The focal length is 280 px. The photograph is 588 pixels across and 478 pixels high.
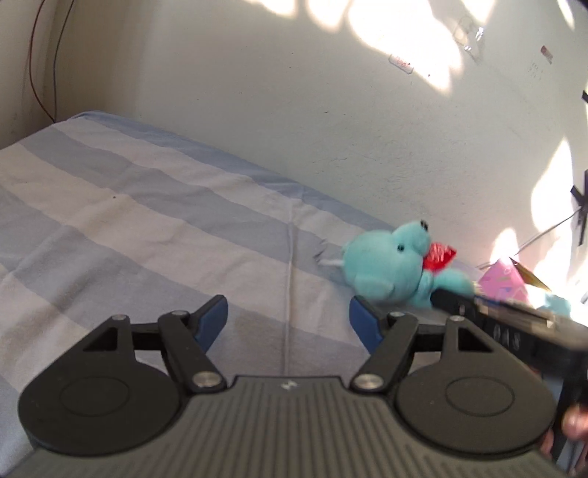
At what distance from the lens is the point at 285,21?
0.260 metres

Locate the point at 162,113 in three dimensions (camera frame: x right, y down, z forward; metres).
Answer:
(-0.185, -0.185, 0.348)

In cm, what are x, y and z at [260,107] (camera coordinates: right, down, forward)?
(-3.6, -17.3, 33.4)

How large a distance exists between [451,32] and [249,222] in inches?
13.79

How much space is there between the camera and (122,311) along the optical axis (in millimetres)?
144

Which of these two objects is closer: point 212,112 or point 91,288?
point 91,288

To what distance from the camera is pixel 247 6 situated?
0.250 meters

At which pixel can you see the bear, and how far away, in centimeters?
(386,263), 20.9 centimeters

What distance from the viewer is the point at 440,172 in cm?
35.0

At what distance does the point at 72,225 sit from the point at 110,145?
0.493 ft

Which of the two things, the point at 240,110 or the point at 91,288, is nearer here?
the point at 91,288

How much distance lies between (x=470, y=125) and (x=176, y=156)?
395mm

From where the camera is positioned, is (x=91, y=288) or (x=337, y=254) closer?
(x=91, y=288)

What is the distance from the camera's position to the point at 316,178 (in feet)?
1.260

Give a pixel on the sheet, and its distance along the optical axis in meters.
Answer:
(147, 228), 0.204 meters

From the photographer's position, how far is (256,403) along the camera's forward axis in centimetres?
5.3

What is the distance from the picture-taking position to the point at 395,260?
206mm

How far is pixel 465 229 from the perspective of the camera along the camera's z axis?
0.397 m

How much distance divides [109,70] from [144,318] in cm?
39.7
